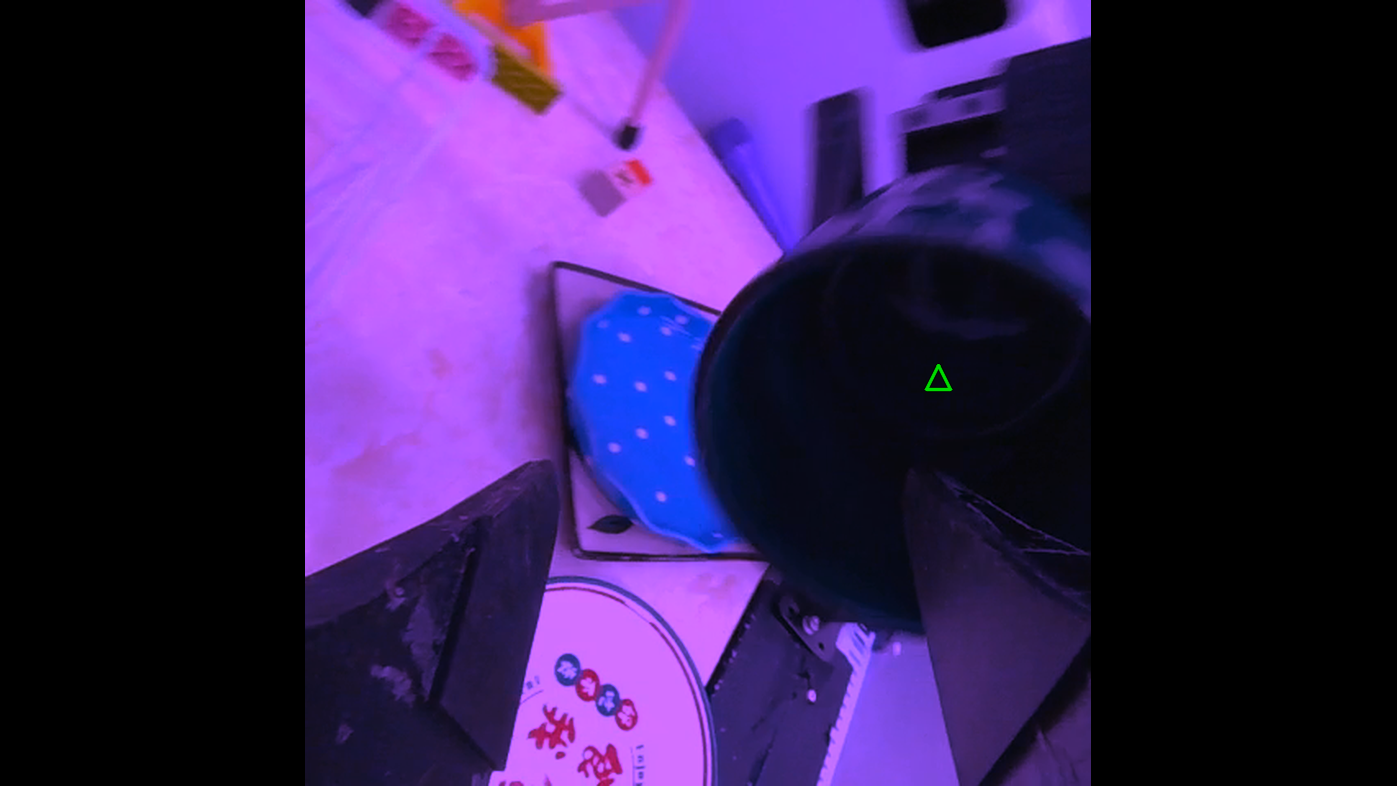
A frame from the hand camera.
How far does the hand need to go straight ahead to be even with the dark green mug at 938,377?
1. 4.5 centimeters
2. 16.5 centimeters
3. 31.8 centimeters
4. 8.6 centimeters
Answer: 1
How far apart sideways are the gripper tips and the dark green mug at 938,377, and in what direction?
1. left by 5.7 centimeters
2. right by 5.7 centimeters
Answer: 2
